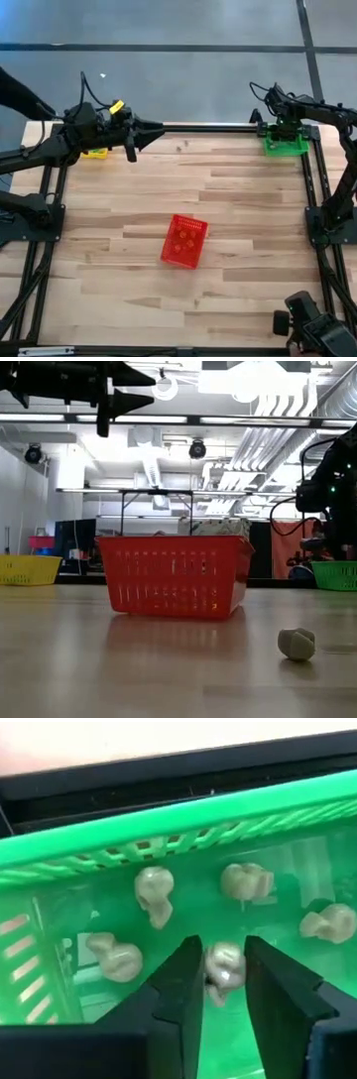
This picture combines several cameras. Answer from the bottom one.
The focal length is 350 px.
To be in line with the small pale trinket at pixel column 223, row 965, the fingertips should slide 0.2 centimetres left.
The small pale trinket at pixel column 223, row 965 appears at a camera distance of 10.4 centimetres.
